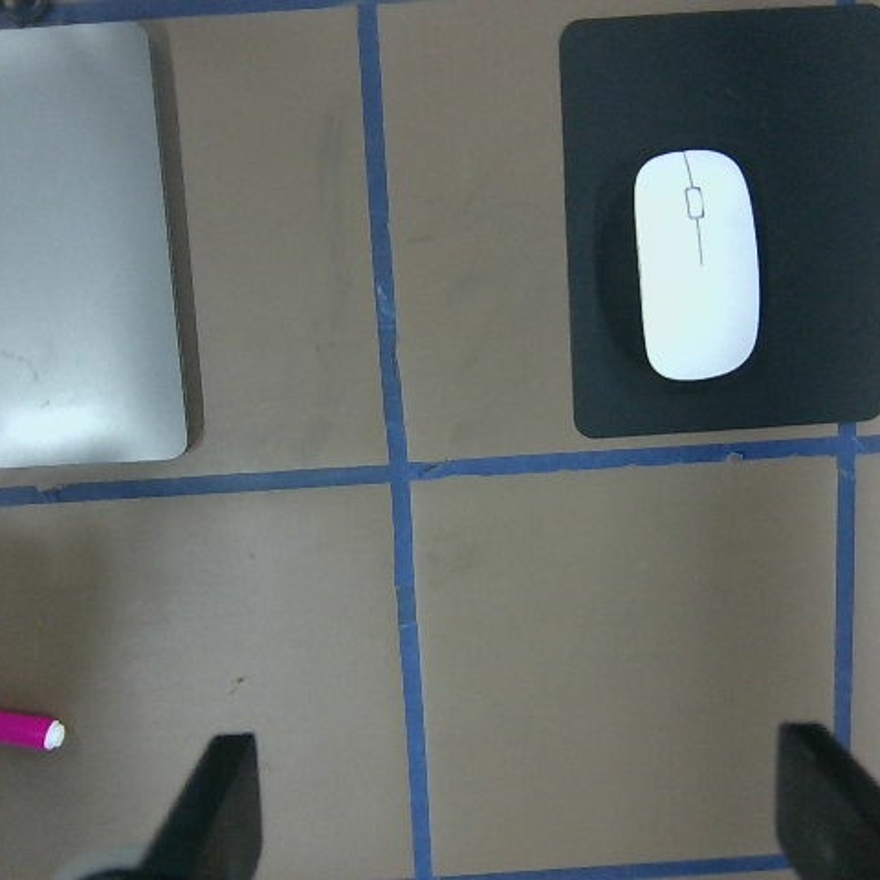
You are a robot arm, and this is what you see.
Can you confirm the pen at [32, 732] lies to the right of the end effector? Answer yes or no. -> no
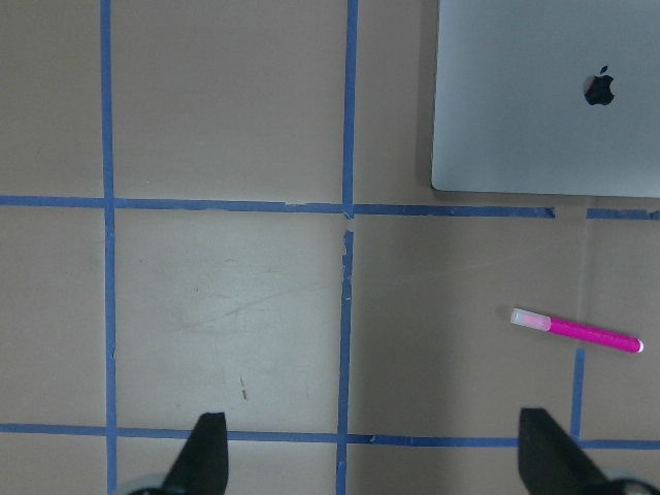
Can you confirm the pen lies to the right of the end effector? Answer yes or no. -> yes
